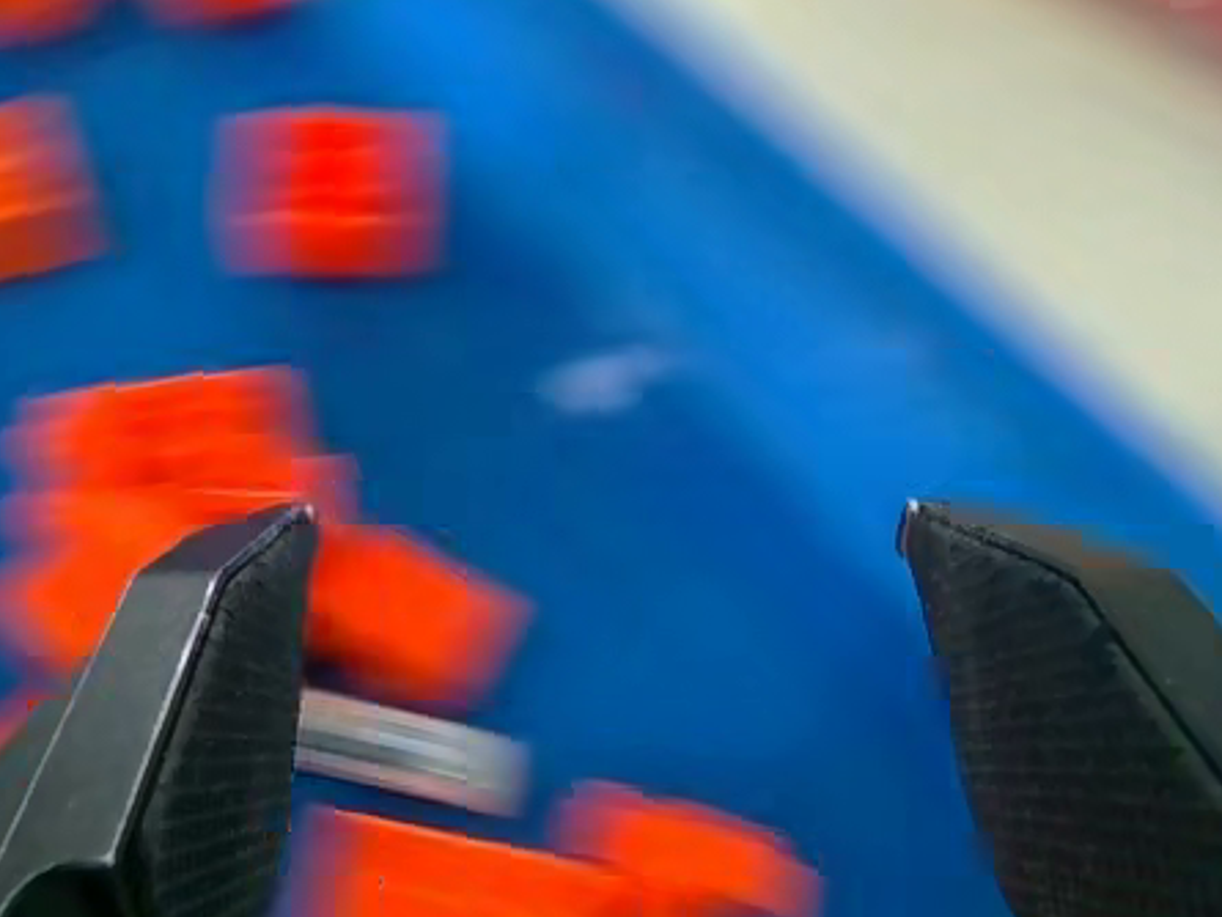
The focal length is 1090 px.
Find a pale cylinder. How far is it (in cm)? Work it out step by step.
Pixel: (407, 753)
Edge pixels: (402, 793), (421, 716)
Size in the image = sqrt((421 - 402)^2 + (793 - 716)^2) = 79 px
Physical size ≈ 1.2 cm
Distance from the camera = focal length * physical size / size in the image = 1090 * 1.2 / 79 = 16.6 cm
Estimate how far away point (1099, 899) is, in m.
0.071
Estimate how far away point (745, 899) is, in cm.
15.1
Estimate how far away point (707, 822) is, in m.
0.158
